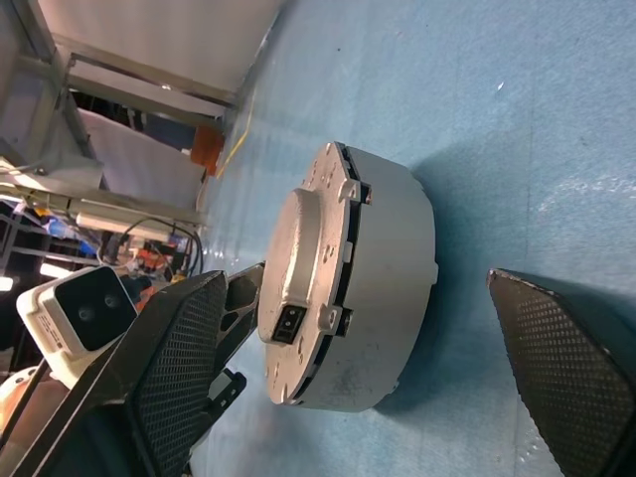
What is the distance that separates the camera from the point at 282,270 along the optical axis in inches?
4.69

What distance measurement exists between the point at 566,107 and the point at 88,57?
1.011 meters

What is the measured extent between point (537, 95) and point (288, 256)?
0.085 meters

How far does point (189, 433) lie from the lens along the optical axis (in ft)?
0.248

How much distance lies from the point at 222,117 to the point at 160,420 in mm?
1020

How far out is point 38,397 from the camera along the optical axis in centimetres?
19.4

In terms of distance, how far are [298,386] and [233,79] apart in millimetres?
886

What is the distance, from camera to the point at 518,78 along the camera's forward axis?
0.119 metres

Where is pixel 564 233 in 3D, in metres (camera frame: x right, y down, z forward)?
(0.061, -0.002, 0.095)

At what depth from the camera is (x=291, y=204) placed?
0.131 m

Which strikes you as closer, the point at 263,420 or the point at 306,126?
the point at 263,420

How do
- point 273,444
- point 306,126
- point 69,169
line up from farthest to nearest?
1. point 69,169
2. point 306,126
3. point 273,444

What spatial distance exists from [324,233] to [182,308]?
0.160 feet

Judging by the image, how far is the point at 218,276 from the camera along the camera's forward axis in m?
0.098

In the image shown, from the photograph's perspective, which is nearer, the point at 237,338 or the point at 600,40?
the point at 600,40

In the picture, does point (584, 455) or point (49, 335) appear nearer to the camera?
point (584, 455)

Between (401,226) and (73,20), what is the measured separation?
0.938 m

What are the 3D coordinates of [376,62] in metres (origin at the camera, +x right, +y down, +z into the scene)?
(0.036, -0.104, 0.228)

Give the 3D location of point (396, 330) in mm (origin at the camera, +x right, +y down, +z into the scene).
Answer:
(22, 25, 106)

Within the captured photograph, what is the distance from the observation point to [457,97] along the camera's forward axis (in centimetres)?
14.7

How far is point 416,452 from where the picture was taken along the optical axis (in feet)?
0.408

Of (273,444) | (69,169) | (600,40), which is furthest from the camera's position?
(69,169)

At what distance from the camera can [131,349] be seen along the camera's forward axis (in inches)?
2.53
